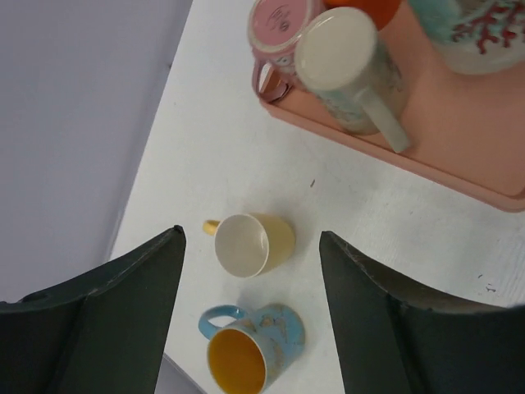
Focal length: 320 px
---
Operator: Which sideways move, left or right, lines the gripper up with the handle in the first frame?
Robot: Right.
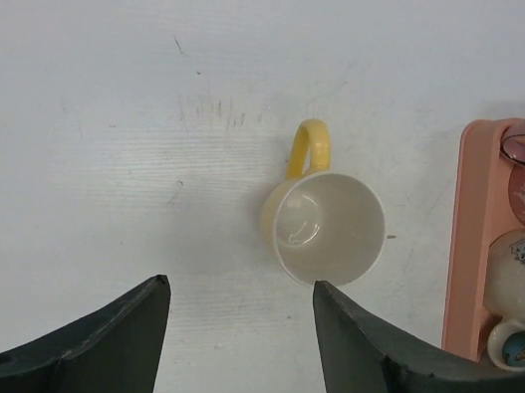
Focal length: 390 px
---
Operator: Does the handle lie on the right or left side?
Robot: Right.
